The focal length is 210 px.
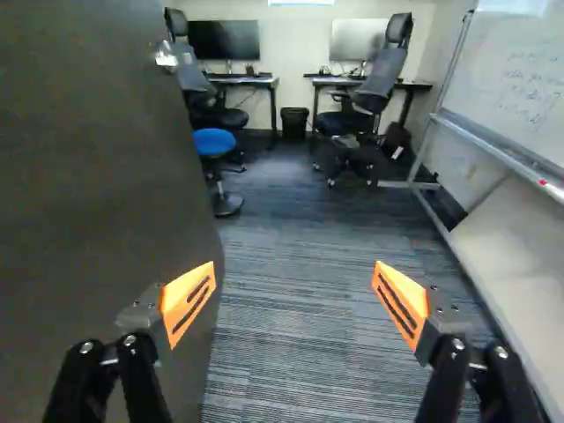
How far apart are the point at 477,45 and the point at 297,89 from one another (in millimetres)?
1973

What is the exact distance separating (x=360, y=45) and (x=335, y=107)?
67.4 cm

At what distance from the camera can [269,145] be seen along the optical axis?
2.765m

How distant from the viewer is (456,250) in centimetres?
124.4

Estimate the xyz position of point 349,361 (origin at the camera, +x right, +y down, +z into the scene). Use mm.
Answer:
(244, 587, 864)

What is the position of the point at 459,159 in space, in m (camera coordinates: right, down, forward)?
(1.333, -0.476, 1.637)

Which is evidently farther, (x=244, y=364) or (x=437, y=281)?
(x=437, y=281)

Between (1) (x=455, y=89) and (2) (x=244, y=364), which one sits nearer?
(2) (x=244, y=364)

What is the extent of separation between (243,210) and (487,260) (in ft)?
5.156

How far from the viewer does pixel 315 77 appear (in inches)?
96.56

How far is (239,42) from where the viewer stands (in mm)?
2327

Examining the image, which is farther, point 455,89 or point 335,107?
point 335,107

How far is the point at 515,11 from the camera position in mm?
878

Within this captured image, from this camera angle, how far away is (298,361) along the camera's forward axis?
0.865 metres

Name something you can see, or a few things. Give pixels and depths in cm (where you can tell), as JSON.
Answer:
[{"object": "silver handle", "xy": [166, 57]}, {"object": "whiteboard", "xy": [529, 98]}, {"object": "blue stool", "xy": [213, 142], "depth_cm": 129.7}, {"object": "dark door panel", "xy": [98, 195]}]

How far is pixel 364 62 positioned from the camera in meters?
2.384

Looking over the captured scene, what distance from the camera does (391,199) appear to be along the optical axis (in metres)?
1.802

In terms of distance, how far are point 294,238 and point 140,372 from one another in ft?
4.418
